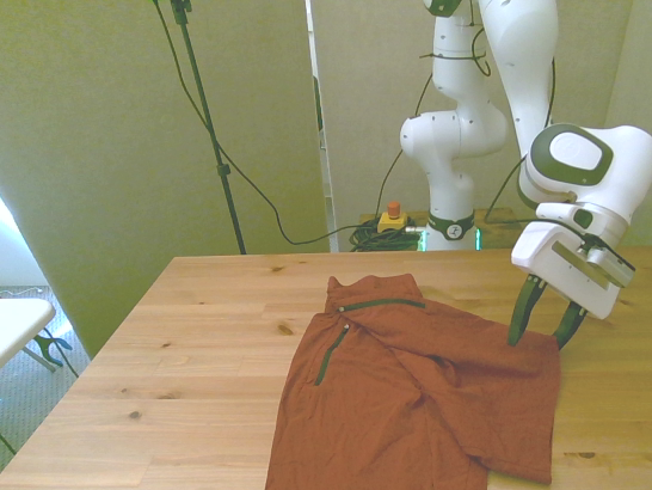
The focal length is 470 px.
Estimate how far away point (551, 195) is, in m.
0.709
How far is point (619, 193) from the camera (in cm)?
64.0
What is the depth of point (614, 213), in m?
0.636
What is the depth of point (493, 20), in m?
0.704
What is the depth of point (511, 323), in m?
0.660
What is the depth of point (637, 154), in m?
0.639
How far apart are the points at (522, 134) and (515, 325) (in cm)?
34.0
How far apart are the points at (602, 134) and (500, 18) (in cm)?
22.9
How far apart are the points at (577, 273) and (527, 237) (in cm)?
9.6
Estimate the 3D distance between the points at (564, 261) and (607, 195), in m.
0.107
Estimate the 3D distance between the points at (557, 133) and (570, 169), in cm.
5.5
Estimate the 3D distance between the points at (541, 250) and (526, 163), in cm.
15.0
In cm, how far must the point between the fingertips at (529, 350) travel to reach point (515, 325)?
5.3
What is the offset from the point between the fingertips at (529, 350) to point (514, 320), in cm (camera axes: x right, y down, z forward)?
-2.8, -4.5, -2.0
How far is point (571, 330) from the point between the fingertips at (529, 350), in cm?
7.2
